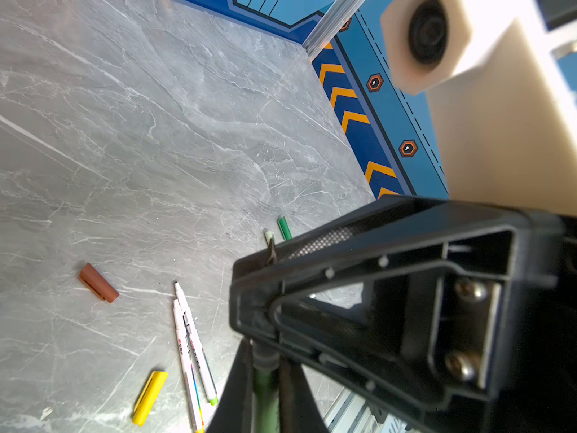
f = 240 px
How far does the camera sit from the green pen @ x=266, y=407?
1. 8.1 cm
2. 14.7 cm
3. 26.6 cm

1. 8.1 cm

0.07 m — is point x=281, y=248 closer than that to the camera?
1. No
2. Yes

1. No

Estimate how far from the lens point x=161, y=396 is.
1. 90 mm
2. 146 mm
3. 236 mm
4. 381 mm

3. 236 mm

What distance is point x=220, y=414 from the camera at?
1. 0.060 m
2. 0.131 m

1. 0.060 m

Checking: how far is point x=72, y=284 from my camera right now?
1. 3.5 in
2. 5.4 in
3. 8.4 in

3. 8.4 in

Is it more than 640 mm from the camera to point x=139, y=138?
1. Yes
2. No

2. No

